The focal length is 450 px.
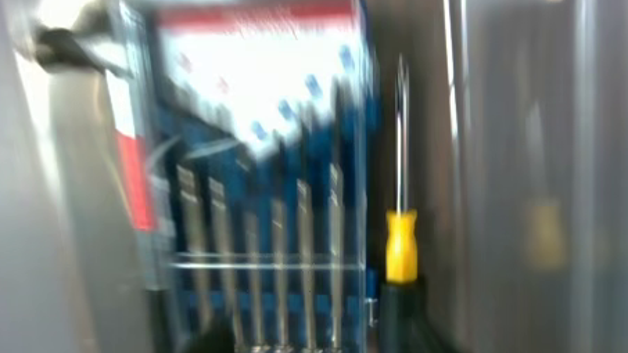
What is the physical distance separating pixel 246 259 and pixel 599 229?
0.131 m

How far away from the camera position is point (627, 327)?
17.0cm

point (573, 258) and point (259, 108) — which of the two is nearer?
point (259, 108)

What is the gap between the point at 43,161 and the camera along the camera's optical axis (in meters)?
0.184

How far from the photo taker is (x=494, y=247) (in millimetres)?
171

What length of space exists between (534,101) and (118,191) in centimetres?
16.3

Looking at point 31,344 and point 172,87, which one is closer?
point 172,87

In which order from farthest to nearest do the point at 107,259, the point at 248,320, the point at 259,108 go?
the point at 107,259, the point at 248,320, the point at 259,108

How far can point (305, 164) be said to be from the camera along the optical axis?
0.148 metres

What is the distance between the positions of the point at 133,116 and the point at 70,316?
0.102 m

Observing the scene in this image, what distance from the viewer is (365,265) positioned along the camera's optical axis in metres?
0.159

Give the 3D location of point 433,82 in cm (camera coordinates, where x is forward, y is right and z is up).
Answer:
(16.2, 4.3, 3.4)

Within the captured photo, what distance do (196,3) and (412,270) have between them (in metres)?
0.125

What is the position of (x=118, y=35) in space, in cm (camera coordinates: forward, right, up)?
(15.4, -6.6, 4.8)

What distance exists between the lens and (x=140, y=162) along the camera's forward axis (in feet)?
0.528

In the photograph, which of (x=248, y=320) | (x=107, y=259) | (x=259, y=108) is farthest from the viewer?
(x=107, y=259)

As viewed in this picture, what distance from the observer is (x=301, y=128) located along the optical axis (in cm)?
14.6

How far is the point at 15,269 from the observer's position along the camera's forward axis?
19.6 cm

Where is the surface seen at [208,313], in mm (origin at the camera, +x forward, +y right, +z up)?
(170, -40, -52)

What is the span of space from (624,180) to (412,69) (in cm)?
8.7

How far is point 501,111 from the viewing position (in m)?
0.162

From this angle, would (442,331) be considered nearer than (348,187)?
No

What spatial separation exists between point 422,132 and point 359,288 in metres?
0.061
